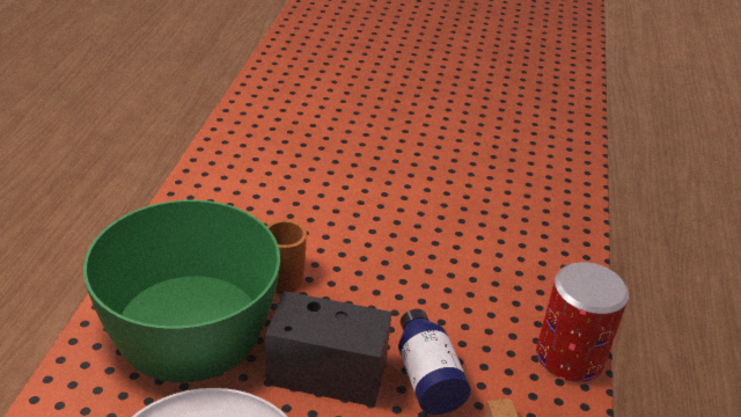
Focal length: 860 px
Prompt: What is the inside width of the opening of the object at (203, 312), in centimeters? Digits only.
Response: 18.7

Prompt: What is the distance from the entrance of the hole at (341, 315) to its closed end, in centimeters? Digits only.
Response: 0.4

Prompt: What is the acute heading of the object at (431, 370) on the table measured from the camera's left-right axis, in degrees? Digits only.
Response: 75

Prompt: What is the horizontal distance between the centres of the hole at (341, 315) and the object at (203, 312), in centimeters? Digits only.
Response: 16.7

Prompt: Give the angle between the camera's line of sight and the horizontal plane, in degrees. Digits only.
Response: 38

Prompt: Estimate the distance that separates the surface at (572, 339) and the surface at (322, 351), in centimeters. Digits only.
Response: 25.3

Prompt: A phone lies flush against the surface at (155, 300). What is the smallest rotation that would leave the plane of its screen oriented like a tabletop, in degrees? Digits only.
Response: 0

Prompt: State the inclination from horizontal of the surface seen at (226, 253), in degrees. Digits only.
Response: 76

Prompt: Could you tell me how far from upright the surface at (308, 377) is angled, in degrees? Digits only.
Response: 0

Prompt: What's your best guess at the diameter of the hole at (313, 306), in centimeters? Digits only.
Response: 1.4

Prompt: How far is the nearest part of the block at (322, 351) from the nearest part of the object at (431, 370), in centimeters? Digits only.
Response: 1.0

